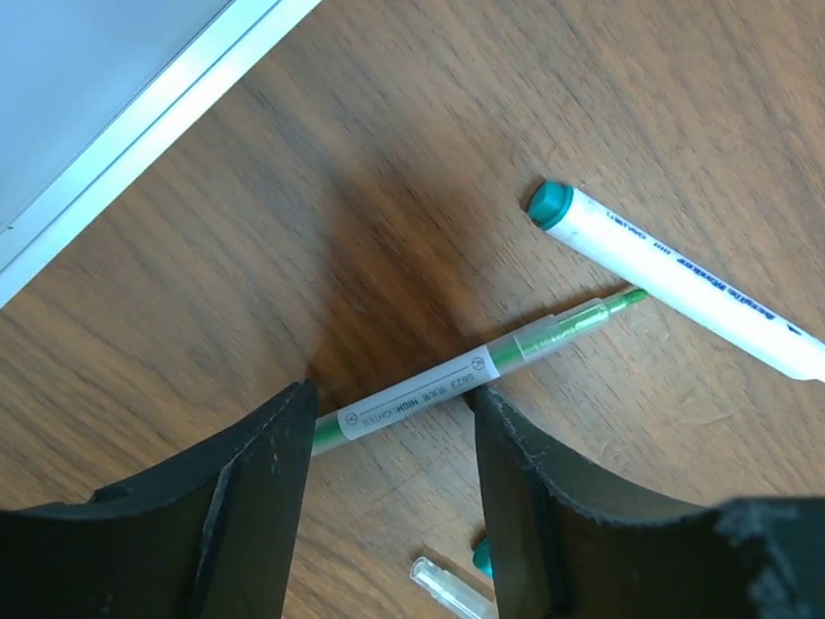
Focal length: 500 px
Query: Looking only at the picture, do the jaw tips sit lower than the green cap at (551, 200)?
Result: yes
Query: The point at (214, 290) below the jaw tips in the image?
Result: no
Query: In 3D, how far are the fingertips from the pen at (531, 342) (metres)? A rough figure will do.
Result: 0.04 m
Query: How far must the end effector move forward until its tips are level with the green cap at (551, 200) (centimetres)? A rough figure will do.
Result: 2 cm
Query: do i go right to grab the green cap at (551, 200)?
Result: yes
